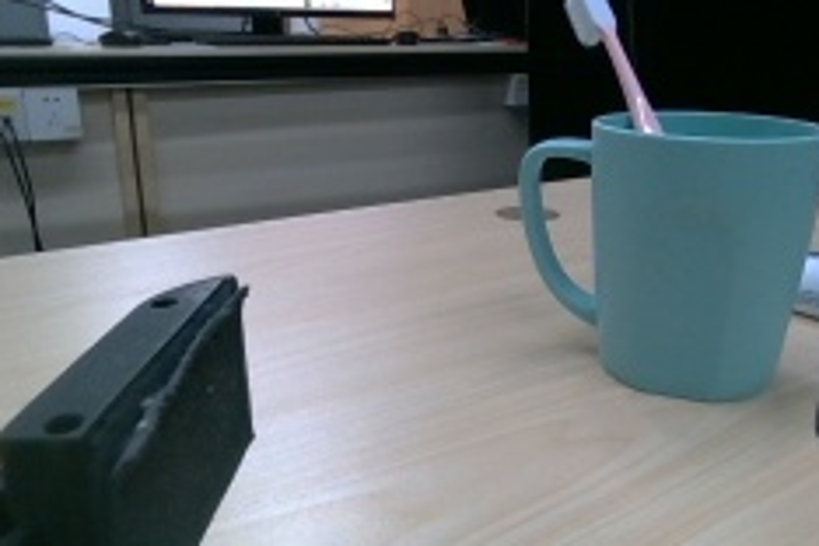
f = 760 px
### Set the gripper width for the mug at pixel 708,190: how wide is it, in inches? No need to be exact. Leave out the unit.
4

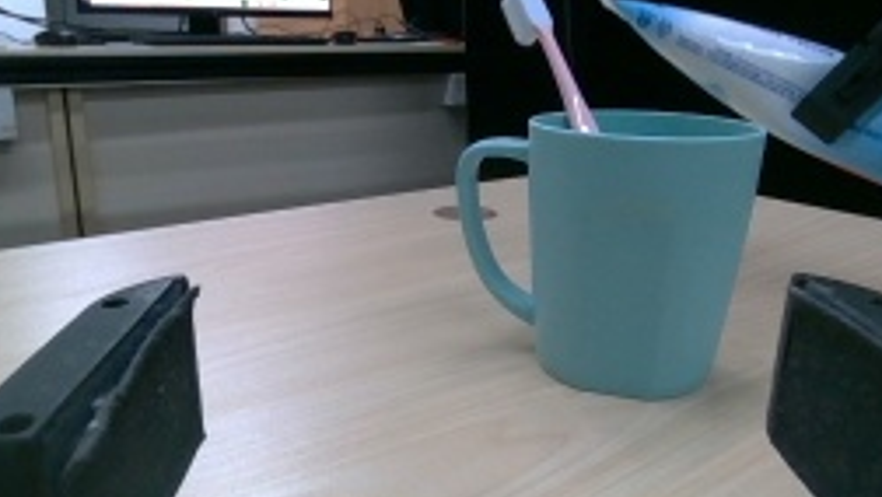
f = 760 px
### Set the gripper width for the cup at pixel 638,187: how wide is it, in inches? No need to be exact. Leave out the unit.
4

